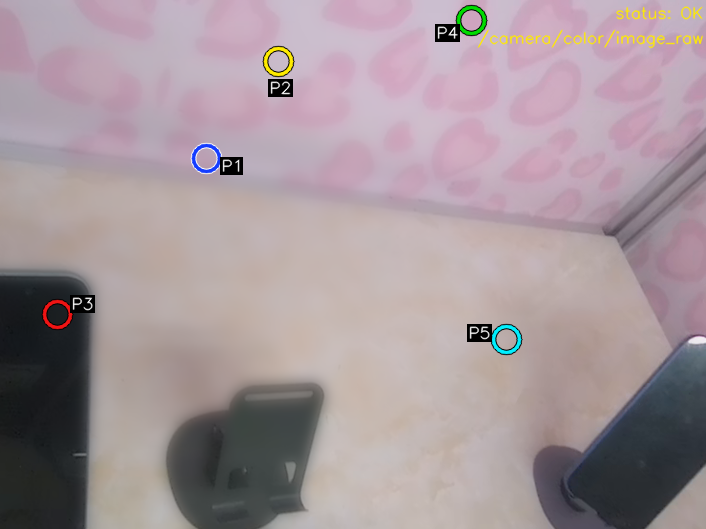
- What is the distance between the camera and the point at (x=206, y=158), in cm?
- 59.5 centimeters.
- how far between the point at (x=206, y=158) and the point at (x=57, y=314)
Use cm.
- 31.8 centimeters.
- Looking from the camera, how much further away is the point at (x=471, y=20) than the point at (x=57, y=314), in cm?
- 26.8 centimeters.
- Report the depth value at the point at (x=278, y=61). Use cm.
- 54.0 centimeters.
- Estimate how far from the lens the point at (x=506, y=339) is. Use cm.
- 62.2 centimeters.
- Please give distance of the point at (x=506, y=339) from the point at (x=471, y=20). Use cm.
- 26.8 centimeters.
